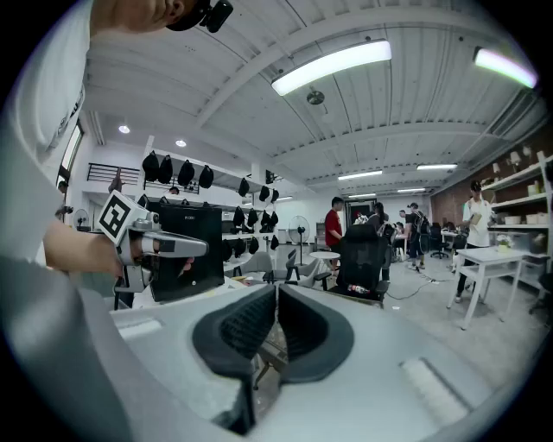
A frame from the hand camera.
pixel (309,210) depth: 5.589 m
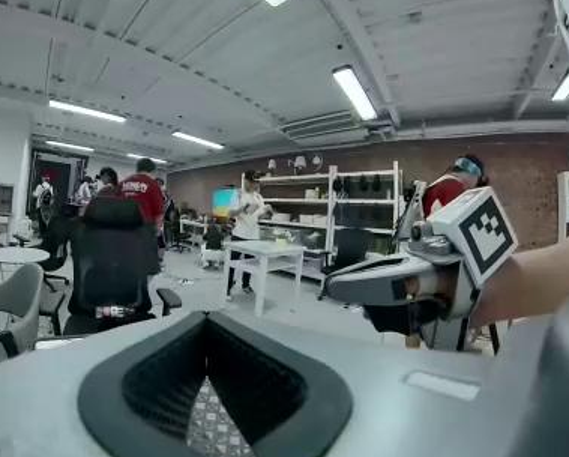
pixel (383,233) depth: 3.573 m
